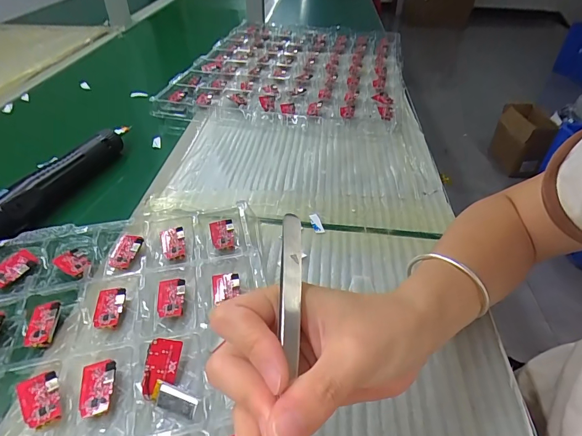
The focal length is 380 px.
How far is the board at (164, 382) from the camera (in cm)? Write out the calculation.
Edges: (171, 339), (171, 413)
True size: about 4.9 cm
Size in pixels = 413 - 339 = 74 px
Depth = focal length * true size / size in pixels = 380 * 4.9 / 74 = 25.2 cm
